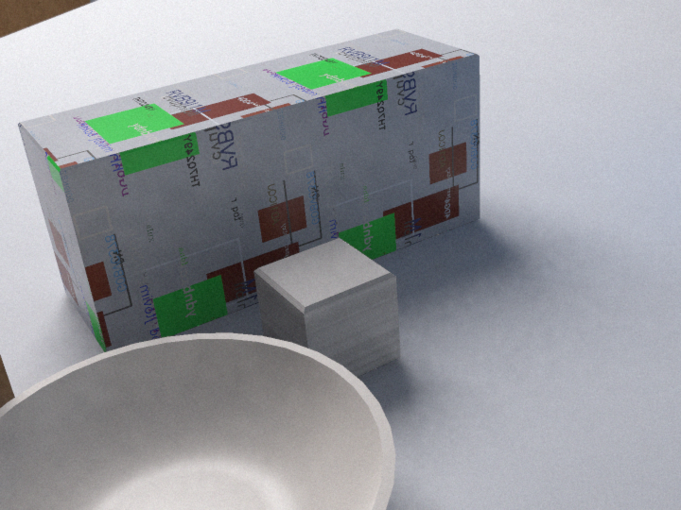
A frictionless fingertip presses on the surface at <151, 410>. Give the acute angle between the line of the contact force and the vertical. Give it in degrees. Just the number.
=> 46
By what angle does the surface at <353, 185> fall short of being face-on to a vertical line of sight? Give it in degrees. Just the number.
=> 90
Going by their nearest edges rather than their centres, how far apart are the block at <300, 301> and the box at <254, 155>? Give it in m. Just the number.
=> 0.03
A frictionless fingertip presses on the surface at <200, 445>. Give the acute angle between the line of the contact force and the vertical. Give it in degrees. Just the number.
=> 24
